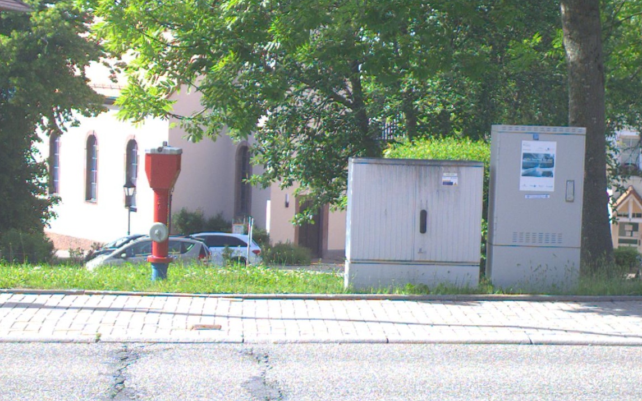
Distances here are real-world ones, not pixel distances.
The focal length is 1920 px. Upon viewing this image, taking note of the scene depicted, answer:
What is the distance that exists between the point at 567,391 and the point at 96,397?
276 centimetres

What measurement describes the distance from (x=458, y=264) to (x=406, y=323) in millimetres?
1830

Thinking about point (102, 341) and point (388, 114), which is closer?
point (102, 341)

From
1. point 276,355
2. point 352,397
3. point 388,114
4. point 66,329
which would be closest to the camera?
point 352,397

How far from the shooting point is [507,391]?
11373 millimetres

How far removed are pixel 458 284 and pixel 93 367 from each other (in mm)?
4864

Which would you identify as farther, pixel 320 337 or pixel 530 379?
pixel 320 337

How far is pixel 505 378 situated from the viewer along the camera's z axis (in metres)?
11.9

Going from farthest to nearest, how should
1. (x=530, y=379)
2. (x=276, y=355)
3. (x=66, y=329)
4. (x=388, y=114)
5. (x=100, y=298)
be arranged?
(x=388, y=114) > (x=100, y=298) > (x=66, y=329) > (x=276, y=355) > (x=530, y=379)

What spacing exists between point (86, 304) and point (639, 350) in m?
4.33

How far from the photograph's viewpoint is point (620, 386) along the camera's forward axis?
11.6 metres

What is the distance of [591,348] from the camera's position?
1347cm

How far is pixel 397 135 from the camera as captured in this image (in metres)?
28.2

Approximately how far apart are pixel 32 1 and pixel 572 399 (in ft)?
226

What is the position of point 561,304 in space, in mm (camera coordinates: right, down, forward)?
(1955, 841, 15661)

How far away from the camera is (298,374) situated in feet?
38.7

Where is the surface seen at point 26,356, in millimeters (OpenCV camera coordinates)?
(-1949, 1024, 12708)

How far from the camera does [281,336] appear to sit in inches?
535

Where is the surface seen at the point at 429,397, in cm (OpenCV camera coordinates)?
(63, 113, 1111)

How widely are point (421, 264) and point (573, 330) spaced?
233cm

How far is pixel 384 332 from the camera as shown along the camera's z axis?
13818 millimetres

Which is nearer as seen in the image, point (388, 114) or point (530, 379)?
point (530, 379)

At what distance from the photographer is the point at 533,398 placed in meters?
11.1
